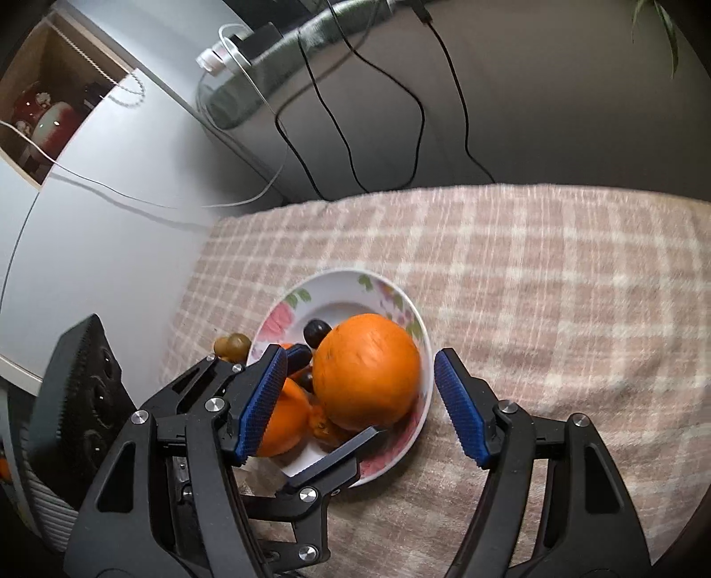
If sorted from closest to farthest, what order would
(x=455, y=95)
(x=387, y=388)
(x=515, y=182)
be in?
1. (x=387, y=388)
2. (x=455, y=95)
3. (x=515, y=182)

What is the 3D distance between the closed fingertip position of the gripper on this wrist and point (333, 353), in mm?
23

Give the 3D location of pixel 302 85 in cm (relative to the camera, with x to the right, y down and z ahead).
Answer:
(-8.0, -28.1, 31.5)

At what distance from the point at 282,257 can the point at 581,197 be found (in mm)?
340

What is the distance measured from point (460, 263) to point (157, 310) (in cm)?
53.6

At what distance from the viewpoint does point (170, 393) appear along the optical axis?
13.6 centimetres

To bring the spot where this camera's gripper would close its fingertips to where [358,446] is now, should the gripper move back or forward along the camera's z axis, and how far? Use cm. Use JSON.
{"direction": "back", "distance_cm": 2.5}

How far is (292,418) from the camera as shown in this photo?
0.559 feet

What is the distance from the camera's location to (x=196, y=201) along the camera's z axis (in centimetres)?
48.3

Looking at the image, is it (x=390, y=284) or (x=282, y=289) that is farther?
(x=282, y=289)

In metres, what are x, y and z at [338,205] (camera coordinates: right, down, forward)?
(-0.024, -0.093, 0.329)

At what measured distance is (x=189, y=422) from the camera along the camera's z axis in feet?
0.210

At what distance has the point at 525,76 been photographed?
0.194 metres

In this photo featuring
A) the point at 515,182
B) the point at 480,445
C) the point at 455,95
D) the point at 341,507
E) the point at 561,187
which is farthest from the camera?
the point at 515,182

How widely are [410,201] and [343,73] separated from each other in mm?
203

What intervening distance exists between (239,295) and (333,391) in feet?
0.886

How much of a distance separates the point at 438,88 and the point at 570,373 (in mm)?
328

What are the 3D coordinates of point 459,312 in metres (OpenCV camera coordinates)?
(0.078, 0.025, 0.197)

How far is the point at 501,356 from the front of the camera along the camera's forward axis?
0.546 ft

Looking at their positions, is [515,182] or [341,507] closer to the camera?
[341,507]

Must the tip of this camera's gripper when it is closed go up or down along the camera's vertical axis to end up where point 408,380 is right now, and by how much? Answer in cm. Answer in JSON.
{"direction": "down", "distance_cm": 1.8}

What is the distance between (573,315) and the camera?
0.147 metres

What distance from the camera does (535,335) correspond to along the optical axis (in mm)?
159

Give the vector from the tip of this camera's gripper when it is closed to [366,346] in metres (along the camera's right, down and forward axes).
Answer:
(0.004, -0.002, 0.013)

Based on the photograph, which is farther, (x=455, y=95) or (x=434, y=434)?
(x=455, y=95)

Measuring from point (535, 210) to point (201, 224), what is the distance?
575mm

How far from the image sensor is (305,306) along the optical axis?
9.85 inches
